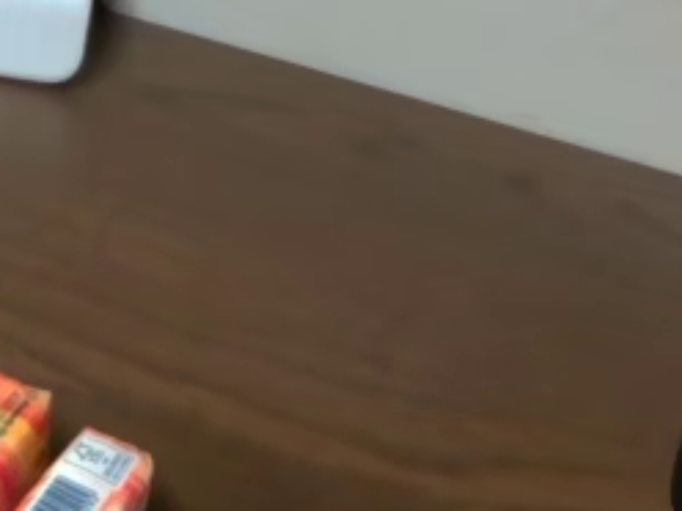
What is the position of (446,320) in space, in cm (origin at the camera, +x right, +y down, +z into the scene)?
(4.7, 2.9, 42.7)

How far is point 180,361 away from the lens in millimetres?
352

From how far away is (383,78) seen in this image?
0.61 metres

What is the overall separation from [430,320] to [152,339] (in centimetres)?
13.3

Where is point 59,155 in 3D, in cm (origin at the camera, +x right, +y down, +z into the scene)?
(-14.4, -5.1, 43.9)

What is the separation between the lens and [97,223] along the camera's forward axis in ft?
1.33

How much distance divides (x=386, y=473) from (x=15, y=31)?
1.013ft

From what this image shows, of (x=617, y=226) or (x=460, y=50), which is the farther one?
(x=460, y=50)

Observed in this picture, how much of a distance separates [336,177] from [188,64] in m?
0.14

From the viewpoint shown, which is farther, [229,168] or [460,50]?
[460,50]

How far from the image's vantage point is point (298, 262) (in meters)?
0.43

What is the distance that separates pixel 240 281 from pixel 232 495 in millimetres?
117

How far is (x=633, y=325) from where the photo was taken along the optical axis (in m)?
0.47

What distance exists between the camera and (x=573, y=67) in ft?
1.97

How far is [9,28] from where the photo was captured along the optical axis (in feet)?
1.53

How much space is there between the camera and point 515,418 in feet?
1.26

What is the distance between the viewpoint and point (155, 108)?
0.51 metres

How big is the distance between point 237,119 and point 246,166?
0.167 ft

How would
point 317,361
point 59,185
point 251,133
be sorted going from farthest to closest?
point 251,133, point 59,185, point 317,361

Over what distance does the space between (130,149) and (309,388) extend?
178 millimetres

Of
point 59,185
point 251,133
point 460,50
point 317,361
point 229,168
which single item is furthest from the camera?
point 460,50

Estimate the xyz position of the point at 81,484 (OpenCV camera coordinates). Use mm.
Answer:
(-67, 59, 228)

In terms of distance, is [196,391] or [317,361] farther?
[317,361]
